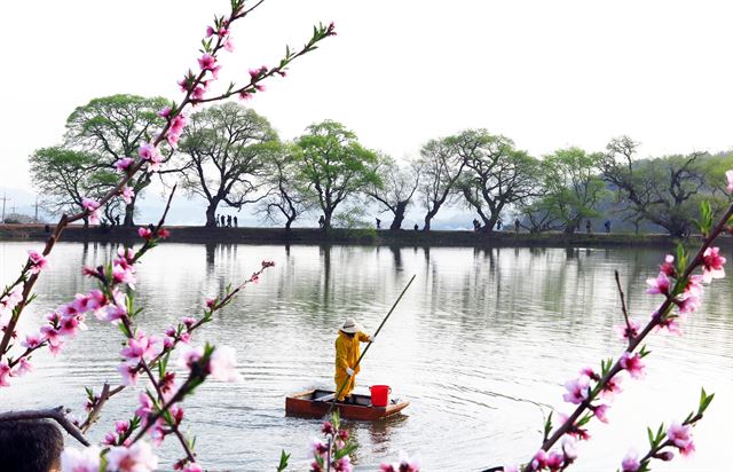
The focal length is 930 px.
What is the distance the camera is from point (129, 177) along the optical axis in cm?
344

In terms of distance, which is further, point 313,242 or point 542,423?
point 313,242

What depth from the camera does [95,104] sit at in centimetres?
7350

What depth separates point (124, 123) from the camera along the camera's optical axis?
240 ft

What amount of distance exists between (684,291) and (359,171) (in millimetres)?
77232

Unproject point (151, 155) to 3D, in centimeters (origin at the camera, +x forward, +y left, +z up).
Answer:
(357, 83, 31)

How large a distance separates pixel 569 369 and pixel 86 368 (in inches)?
348

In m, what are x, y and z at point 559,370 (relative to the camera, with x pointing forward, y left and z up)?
(17.45, -3.63, -2.53)

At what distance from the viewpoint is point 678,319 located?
2.73m

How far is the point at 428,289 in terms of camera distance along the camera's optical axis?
32.9m

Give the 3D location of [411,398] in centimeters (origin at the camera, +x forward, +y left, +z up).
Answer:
(1504, -73, -263)

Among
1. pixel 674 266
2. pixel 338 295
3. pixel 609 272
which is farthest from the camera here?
pixel 609 272

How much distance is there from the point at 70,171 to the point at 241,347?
5786 centimetres

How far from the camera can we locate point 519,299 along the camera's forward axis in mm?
30188

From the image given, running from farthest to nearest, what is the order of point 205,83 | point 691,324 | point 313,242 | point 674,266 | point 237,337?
point 313,242, point 691,324, point 237,337, point 205,83, point 674,266

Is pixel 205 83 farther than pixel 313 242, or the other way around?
pixel 313 242

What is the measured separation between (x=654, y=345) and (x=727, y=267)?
34.4m

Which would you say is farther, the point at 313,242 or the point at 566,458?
the point at 313,242

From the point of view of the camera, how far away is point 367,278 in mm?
36438

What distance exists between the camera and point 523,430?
13219 millimetres

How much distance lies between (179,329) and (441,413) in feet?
34.3

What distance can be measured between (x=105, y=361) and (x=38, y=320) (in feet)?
17.5

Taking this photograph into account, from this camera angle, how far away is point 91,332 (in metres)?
19.9
